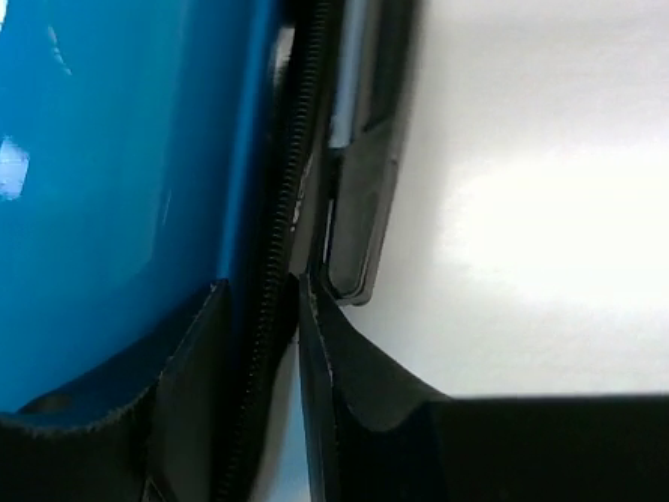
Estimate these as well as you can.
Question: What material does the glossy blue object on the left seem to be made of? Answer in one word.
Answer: Plastic

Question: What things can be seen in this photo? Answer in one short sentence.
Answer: There is a shiny blue object, a dark ridged strip, a dark grey part with a rounded end, black gripper jaws and a pale surface.

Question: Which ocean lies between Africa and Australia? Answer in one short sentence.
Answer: The Indian Ocean lies between Africa and Australia.

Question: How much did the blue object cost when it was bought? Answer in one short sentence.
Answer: The photo can't tell us what it cost.

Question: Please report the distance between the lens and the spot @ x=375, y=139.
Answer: ~15.4 centimetres

